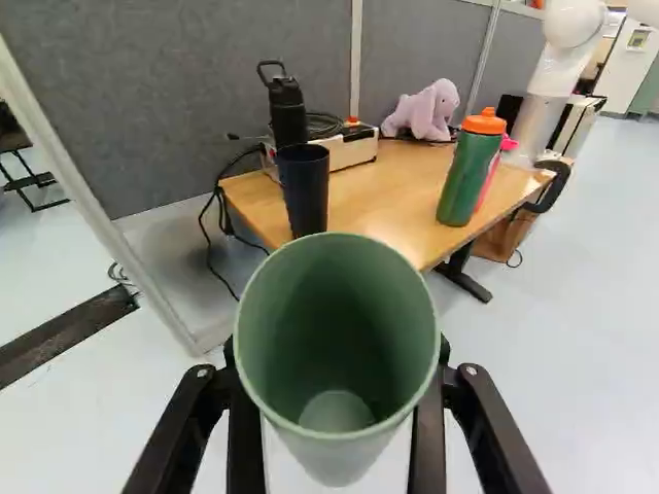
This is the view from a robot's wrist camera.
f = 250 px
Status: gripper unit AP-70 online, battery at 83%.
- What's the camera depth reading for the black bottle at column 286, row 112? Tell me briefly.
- I'd say 48.5 cm.
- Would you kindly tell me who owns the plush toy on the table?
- Can't tell from the photo
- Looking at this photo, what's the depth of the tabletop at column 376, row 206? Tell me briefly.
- Roughly 59.3 cm from the viewpoint.
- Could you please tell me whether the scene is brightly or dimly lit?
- Brightly lit
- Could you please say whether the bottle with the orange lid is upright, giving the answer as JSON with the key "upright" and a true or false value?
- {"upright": true}
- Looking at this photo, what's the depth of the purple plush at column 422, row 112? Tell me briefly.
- The camera is 87.9 cm from the purple plush at column 422, row 112.
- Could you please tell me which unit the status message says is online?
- The status message says that gripper unit AP-70 is online.
